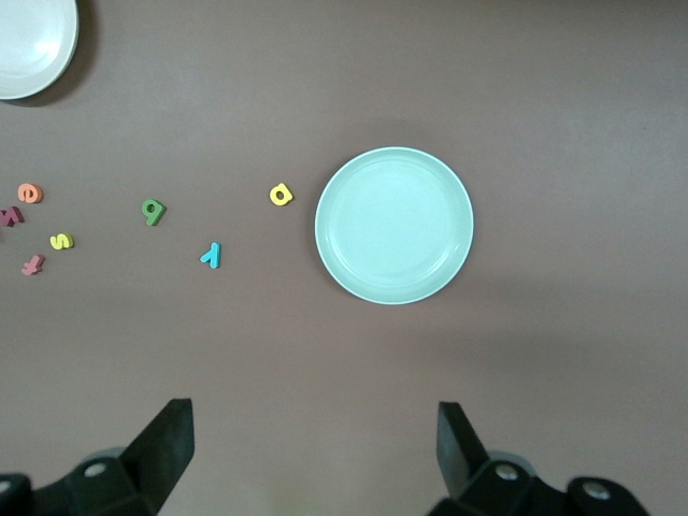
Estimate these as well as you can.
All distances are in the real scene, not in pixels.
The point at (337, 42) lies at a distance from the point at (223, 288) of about 35 cm.
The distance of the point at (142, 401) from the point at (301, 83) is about 50 cm.
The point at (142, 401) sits 61 cm from the camera.
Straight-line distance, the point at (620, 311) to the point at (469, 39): 41 cm.
